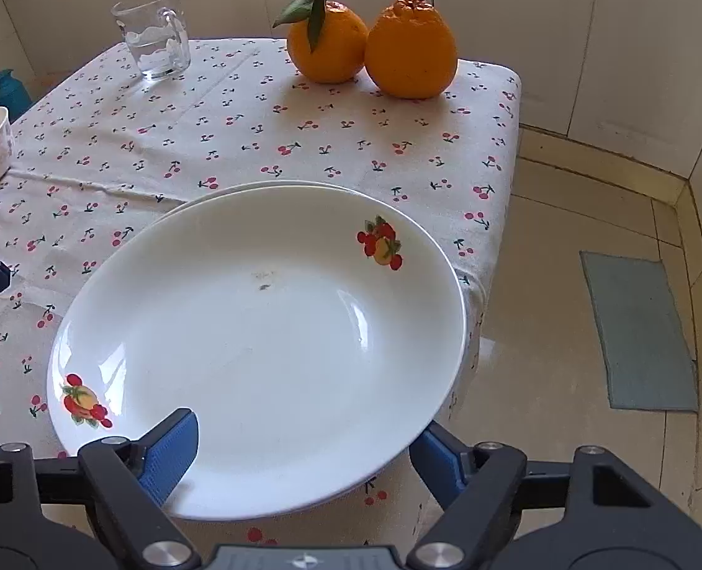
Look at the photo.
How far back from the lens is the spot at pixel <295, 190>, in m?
approximately 0.220 meters

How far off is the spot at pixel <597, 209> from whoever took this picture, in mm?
approximately 1062 millimeters

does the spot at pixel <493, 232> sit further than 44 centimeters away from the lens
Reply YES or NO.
NO

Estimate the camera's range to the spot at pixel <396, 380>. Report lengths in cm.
approximately 16.5 centimeters

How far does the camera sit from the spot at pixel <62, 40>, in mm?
approximately 1355 millimeters

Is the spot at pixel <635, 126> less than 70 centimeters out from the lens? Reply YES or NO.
NO

